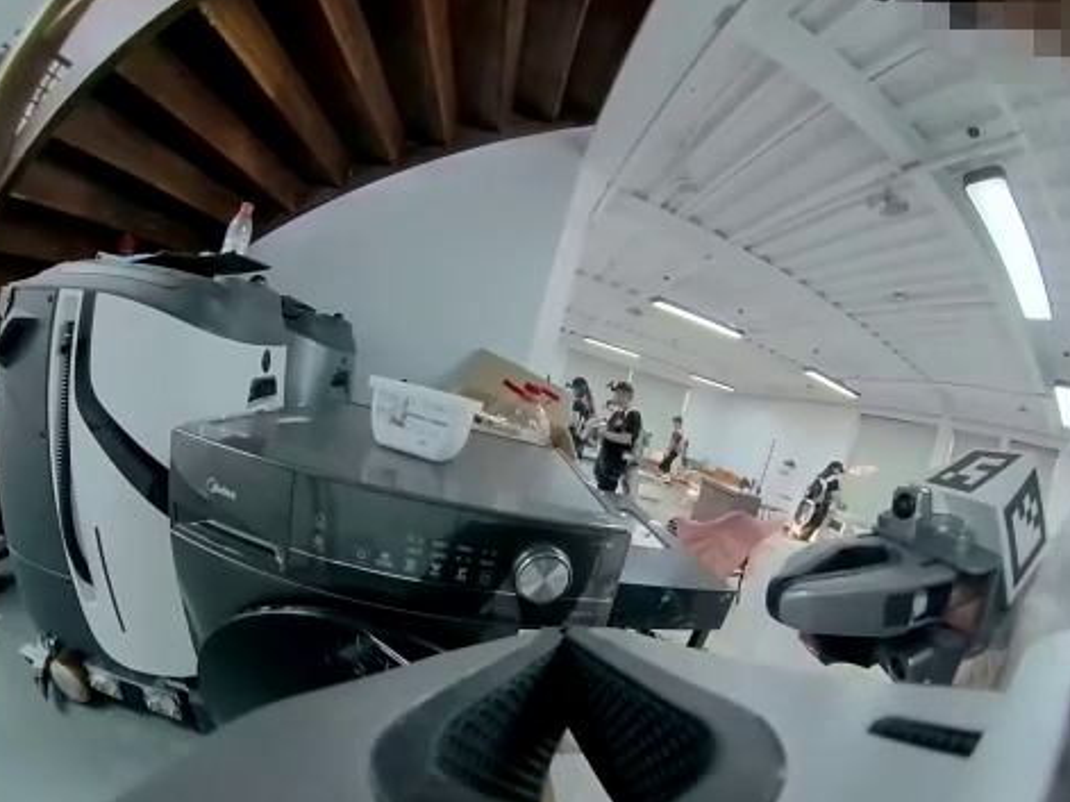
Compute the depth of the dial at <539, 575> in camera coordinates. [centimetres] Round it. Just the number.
36
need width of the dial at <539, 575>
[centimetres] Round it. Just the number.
7
